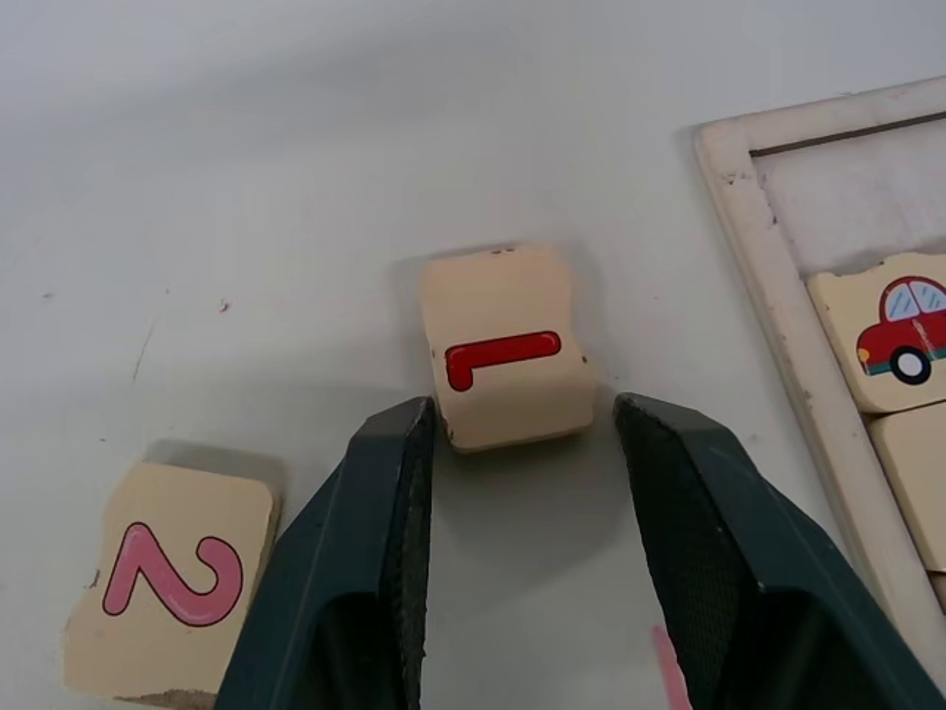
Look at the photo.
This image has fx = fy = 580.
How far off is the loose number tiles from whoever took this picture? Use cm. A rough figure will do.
10 cm
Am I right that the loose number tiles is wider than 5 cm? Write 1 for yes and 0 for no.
0
